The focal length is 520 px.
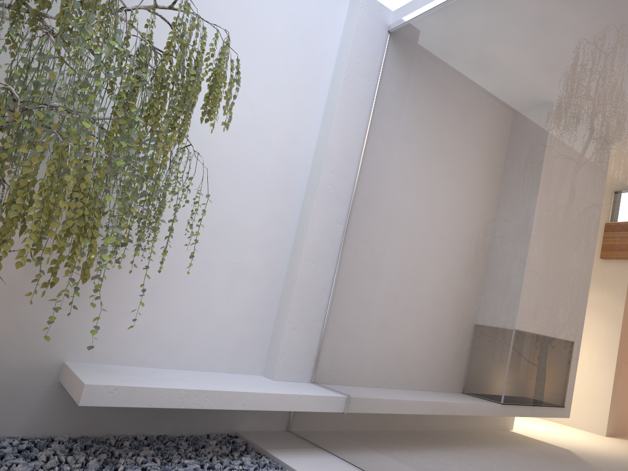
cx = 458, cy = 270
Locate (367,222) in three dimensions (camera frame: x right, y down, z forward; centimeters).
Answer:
(-66, -35, 370)

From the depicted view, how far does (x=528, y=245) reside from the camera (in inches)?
102

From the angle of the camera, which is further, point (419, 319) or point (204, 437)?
point (204, 437)

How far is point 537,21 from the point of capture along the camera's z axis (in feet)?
9.57

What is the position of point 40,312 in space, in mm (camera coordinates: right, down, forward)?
(-2281, 230, 2816)

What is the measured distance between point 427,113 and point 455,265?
3.88 ft

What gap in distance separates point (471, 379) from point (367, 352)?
37.4 inches

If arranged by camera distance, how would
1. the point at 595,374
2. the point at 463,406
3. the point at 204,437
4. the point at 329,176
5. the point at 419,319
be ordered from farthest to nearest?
the point at 329,176 > the point at 204,437 > the point at 419,319 > the point at 463,406 > the point at 595,374

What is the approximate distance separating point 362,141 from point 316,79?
1.87ft

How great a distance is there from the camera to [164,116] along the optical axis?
2.22 meters

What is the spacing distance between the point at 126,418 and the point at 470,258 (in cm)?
228

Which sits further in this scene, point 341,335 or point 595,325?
point 341,335

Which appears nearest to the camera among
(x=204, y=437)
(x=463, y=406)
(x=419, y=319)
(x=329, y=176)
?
(x=463, y=406)

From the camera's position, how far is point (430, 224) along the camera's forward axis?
319 centimetres

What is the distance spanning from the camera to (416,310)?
310cm

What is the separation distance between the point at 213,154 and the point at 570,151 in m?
2.35

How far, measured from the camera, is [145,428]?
10.5ft

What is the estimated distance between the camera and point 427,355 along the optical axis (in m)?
2.94

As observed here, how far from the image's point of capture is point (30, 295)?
9.13 feet

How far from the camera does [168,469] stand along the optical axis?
268cm

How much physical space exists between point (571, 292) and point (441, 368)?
2.93 feet

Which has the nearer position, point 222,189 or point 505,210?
point 505,210

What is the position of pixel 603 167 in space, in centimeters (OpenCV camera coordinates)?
(66, -48, 238)
